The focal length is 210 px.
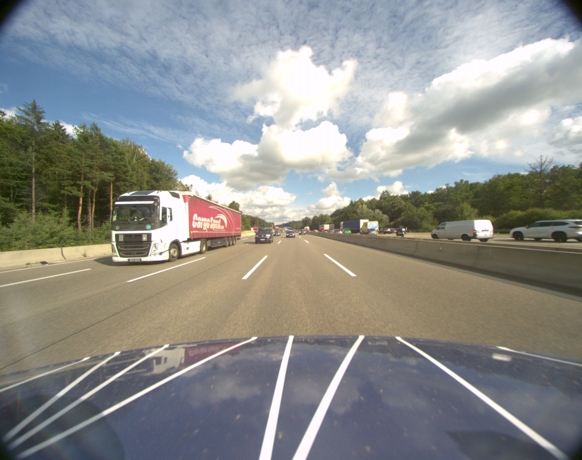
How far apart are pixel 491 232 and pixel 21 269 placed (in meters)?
30.2

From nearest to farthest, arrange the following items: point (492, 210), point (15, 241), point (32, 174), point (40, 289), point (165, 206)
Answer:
point (40, 289) → point (165, 206) → point (15, 241) → point (32, 174) → point (492, 210)

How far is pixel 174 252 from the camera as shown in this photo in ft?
36.7

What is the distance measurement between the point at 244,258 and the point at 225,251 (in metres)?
5.61

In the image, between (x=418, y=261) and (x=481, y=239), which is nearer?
(x=418, y=261)

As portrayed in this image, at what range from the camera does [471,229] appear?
17776 millimetres

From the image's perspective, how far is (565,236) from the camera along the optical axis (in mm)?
15493

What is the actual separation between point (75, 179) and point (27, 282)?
127ft

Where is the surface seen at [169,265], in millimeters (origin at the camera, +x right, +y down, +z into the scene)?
(-6295, 1838, 10735)

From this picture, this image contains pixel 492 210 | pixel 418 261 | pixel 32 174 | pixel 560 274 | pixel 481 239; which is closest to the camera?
pixel 560 274

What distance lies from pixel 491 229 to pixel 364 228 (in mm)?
30373

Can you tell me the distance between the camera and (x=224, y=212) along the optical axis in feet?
65.0

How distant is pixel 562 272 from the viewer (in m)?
4.82

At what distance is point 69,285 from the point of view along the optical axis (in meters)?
7.13

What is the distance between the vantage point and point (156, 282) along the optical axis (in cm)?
712

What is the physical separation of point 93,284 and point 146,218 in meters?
5.19

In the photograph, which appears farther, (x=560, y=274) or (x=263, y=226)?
(x=263, y=226)

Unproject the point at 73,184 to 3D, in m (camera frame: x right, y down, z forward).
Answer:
(-35.33, -7.33, 33.88)

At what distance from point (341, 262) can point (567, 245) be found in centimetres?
1717

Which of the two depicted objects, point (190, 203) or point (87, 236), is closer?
point (190, 203)

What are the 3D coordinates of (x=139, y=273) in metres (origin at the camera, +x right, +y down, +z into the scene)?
(-6.50, 1.85, 8.91)

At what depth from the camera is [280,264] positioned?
32.7ft

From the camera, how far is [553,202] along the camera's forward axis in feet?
130
